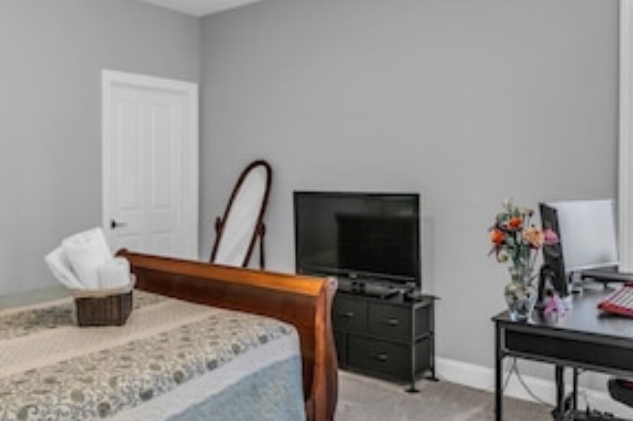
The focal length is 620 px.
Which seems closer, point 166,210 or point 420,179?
point 420,179

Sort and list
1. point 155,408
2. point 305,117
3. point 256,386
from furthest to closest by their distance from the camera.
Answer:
point 305,117, point 256,386, point 155,408

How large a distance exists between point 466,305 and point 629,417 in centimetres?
101

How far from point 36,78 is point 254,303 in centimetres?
240

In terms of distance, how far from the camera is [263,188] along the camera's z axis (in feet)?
16.1

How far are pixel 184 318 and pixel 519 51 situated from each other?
2493mm

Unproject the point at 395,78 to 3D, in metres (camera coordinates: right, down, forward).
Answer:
(0.51, -0.91, 4.23)

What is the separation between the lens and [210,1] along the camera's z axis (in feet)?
15.7

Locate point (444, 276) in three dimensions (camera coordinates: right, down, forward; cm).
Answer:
(80, 42, 411)

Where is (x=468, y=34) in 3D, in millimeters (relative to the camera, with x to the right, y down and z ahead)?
(922, -1106, 3913)

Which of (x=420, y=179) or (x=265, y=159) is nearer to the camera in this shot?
(x=420, y=179)

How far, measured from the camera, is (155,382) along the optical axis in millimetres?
2045

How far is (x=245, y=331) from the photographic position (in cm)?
253

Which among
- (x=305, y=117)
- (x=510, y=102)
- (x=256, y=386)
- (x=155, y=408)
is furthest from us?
(x=305, y=117)

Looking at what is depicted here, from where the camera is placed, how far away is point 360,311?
411 cm

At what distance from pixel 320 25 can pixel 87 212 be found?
7.28 ft

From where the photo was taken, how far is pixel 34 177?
4.05m

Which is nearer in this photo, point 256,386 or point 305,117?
point 256,386

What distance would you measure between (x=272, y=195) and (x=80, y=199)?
1474 millimetres

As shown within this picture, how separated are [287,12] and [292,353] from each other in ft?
9.81

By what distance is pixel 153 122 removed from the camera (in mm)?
4926

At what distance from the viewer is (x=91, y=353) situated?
2.18m

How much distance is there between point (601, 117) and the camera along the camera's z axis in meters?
3.50
